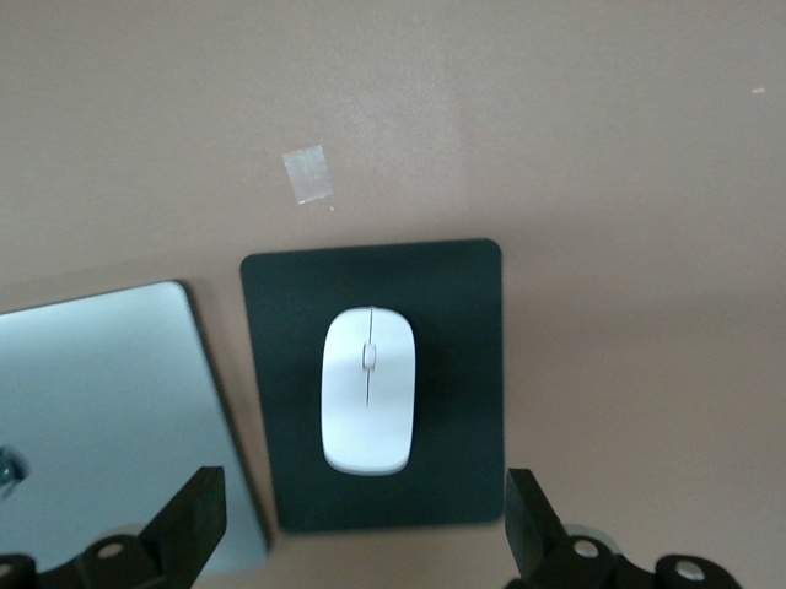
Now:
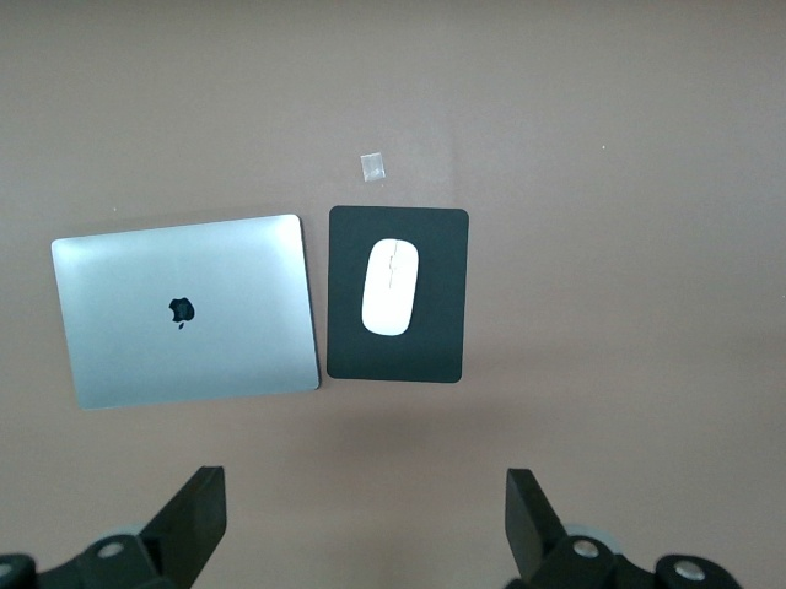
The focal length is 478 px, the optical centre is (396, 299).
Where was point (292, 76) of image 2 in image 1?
[119, 1]
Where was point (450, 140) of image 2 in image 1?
[453, 106]
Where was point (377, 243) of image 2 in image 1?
[336, 320]
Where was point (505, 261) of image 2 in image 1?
[572, 324]
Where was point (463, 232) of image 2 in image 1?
[493, 279]
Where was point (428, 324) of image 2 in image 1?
[441, 443]
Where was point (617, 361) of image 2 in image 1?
[770, 468]
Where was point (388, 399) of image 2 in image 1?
[387, 561]
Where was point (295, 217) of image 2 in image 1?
[174, 287]
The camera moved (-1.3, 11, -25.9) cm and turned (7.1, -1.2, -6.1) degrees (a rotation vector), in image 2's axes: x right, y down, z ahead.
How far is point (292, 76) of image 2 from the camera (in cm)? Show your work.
Match in image 1: (119, 1)
Lens distortion: small
With the camera's turn undone = (119, 1) rotated by (-7.1, 1.2, 6.1) degrees = (178, 56)
Shift in x = 178 - 292 = -114 px
Pixels from centre = 178 - 396 = -218 px
Depth = (focal length * move right - pixels from centre * move ahead) / shift = (478 * (-1.3) - (-218) * (-25.9)) / (-114) = (-621.4 - 5646.2) / (-114) = -6267.6 / (-114) = 55.0 cm
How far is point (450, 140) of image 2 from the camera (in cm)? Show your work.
Match in image 1: (453, 106)
Lens distortion: small
With the camera's turn undone = (453, 106) rotated by (-7.1, 1.2, 6.1) degrees = (477, 179)
Shift in y = 179 - 140 = 39 px
Pixels from centre = 179 - 299 = -120 px
Depth = (focal length * move down - pixels from centre * move ahead) / shift = (478 * 11 - (-120) * (-25.9)) / 39 = (5258 - 3108) / 39 = 2150 / 39 = 55.1 cm
